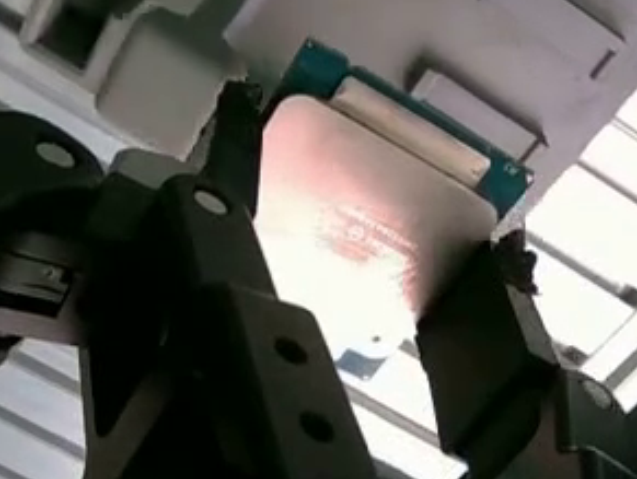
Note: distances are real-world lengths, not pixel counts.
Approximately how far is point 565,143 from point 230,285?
0.955ft

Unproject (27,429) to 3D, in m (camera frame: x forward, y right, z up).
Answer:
(0.460, -0.157, -0.103)

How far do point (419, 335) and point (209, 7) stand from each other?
121 mm

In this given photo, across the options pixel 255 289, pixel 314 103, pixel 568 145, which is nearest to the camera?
pixel 255 289

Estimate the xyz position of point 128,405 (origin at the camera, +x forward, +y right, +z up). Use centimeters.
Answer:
(10.0, -2.2, -1.9)

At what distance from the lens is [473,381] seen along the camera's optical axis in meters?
0.14

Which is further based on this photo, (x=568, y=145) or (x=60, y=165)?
(x=568, y=145)

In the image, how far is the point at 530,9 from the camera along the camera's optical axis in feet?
1.06

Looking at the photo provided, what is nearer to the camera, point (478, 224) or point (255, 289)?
point (255, 289)

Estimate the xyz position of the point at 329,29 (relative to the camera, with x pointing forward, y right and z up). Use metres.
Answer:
(0.343, 0.004, 0.082)

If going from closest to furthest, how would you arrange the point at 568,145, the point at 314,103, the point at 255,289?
the point at 255,289, the point at 314,103, the point at 568,145

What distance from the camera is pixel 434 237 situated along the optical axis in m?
0.15

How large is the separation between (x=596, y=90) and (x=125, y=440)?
11.56 inches

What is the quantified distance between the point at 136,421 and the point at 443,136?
7.2 cm

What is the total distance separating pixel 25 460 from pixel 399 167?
39.6 centimetres

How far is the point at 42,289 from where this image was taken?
10.3cm

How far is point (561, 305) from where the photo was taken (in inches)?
15.83

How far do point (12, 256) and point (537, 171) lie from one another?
294 millimetres

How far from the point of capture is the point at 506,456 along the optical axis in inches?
4.82

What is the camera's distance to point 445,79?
33.8 cm

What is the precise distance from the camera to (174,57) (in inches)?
8.19

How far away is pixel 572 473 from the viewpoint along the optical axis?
0.10 metres

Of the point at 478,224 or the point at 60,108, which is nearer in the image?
the point at 478,224
